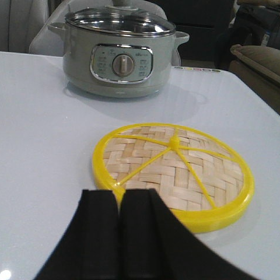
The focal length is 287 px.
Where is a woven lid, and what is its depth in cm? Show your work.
Position in the image: (173, 170)
Edge pixels: (99, 141), (249, 203)
Size in pixels = √((249 - 99)² + (203 - 141)²) = 162 px
Physical size ≈ 21.4 cm
Distance = focal length × physical size / size in pixels = 287 × 21.4 / 162 = 37.9 cm
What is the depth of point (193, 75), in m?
0.814
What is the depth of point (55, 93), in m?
0.623
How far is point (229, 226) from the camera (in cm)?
33.4
